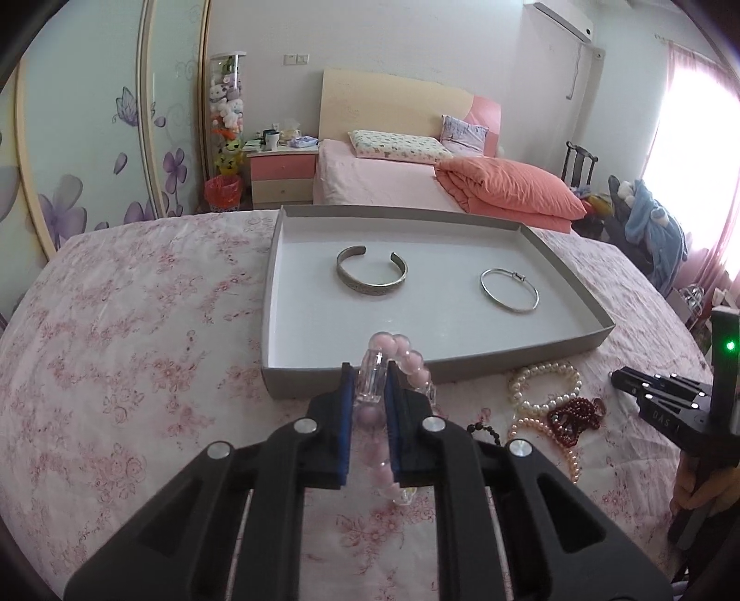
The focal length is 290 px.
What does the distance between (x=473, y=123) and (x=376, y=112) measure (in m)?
0.818

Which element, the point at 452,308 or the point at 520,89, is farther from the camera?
the point at 520,89

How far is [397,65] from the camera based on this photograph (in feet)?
5.159

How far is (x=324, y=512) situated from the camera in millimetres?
121

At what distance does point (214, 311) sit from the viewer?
0.214m

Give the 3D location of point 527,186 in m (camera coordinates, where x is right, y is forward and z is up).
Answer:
(0.729, 1.087, 0.532)

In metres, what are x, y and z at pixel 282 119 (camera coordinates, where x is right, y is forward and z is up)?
(-0.637, 1.722, 1.355)

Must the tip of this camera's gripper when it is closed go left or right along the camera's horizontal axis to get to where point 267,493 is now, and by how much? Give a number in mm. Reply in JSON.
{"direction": "left", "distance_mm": 22}

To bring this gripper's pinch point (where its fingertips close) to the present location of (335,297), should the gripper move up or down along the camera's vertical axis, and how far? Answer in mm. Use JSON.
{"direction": "up", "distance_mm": 39}

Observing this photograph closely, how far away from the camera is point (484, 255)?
1.093 feet

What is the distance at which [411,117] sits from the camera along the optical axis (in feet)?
5.991

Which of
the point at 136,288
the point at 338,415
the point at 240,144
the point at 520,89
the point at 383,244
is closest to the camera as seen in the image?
the point at 338,415

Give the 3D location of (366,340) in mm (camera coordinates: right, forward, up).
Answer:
(-1, 213, -29)

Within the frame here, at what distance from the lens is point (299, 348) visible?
7.86 inches

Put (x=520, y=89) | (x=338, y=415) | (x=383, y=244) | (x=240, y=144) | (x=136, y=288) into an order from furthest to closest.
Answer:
(x=520, y=89)
(x=240, y=144)
(x=383, y=244)
(x=136, y=288)
(x=338, y=415)

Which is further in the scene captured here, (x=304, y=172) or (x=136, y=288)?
(x=304, y=172)

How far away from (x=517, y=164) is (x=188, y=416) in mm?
1584

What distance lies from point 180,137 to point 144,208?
1.942 feet

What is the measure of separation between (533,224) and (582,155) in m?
1.647

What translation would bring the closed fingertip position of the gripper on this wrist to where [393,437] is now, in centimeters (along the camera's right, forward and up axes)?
(0.7, -5.6, -0.4)

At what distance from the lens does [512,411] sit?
0.592 ft

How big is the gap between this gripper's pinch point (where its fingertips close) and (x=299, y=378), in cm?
4.6

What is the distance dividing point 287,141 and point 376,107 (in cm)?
69.9

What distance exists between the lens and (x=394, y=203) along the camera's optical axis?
1157 millimetres

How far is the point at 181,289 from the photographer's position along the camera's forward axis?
227 mm

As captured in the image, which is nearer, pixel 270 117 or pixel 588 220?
pixel 270 117

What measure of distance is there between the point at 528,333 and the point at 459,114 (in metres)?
2.302
